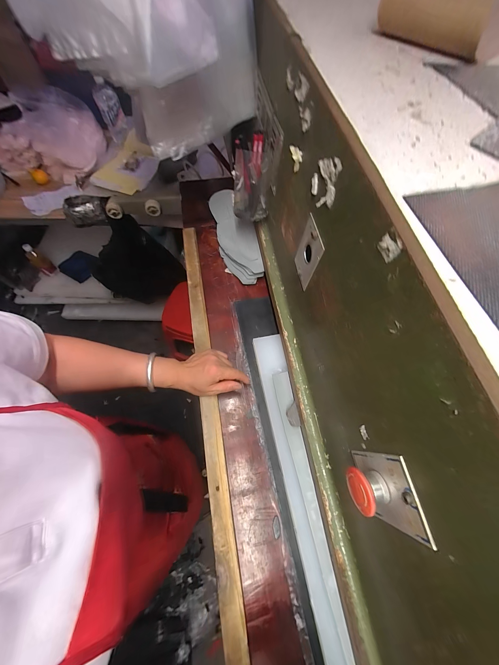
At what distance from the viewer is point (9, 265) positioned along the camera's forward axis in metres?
1.159

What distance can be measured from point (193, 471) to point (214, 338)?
0.477 meters

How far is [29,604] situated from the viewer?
0.517 feet

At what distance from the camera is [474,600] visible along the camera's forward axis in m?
0.143

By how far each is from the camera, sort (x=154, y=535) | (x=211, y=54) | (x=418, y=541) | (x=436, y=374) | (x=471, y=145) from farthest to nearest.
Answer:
(x=154, y=535), (x=211, y=54), (x=471, y=145), (x=418, y=541), (x=436, y=374)

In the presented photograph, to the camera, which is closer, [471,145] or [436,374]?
[436,374]

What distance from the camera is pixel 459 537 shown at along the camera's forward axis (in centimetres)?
14.9

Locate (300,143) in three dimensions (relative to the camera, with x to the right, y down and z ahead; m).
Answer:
(0.066, -0.243, 0.301)

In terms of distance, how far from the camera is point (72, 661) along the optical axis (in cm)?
16.5

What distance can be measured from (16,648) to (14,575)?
0.039 m

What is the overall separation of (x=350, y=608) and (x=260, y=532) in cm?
13.6

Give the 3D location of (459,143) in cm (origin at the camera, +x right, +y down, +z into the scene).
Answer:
(19.3, -17.5, 21.6)

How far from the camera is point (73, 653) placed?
0.166 meters

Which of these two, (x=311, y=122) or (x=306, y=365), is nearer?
(x=311, y=122)

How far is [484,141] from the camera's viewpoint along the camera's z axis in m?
0.216

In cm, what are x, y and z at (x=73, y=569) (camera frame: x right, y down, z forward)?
(-13.7, 18.4, 18.1)

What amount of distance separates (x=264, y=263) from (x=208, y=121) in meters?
0.279

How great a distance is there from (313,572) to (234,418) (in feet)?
0.784

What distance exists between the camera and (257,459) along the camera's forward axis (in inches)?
16.05

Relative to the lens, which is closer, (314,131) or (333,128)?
(333,128)

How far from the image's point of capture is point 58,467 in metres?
0.196

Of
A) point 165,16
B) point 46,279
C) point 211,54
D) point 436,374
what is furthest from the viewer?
point 46,279

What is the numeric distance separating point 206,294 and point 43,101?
1.011 meters
